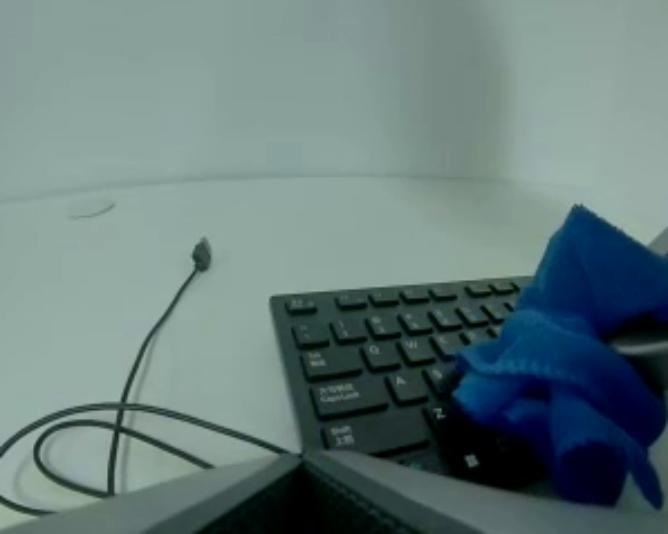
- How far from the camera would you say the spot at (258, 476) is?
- Along the camera's viewing axis, the spot at (258, 476) is 0.082 m out.
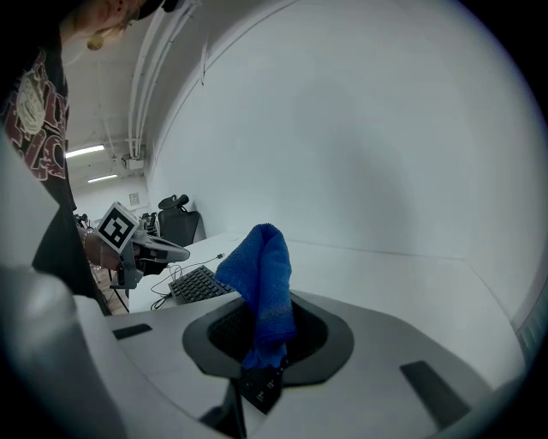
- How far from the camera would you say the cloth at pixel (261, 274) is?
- Along the camera's viewing axis, the cloth at pixel (261, 274) is 0.094 m out.
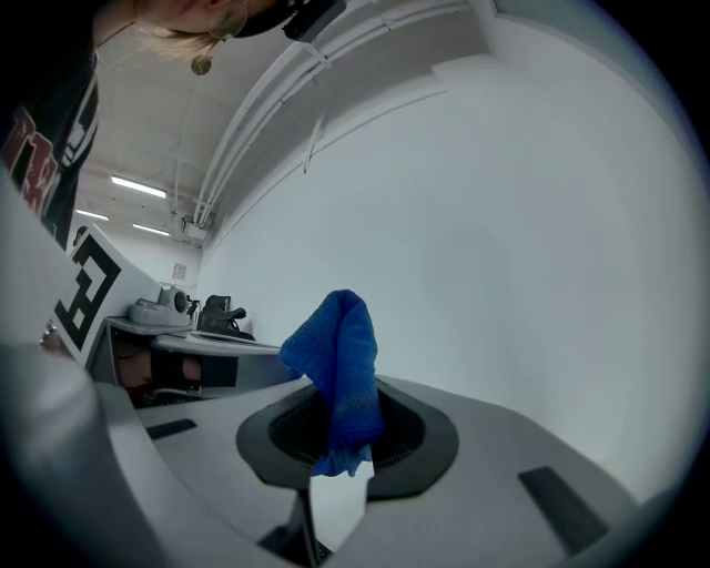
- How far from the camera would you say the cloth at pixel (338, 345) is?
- Along the camera's viewing axis, the cloth at pixel (338, 345) is 0.097 m out.
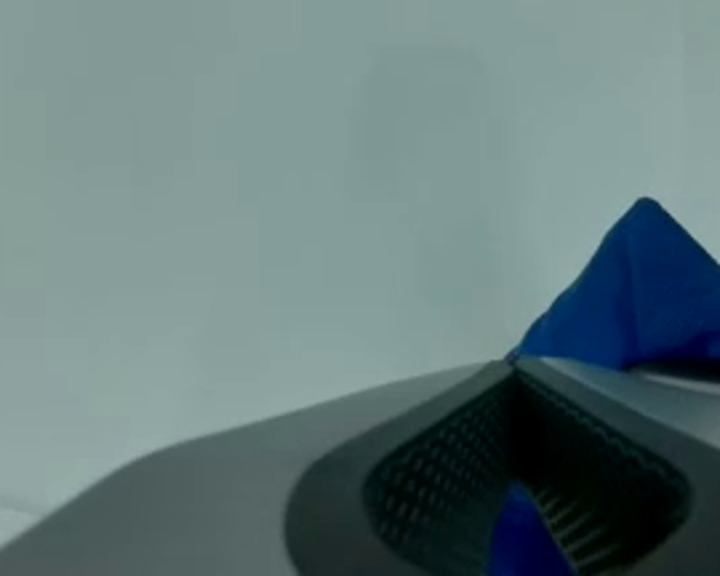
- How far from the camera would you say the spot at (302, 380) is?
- Along the camera's viewing axis, the spot at (302, 380) is 0.475 m out.
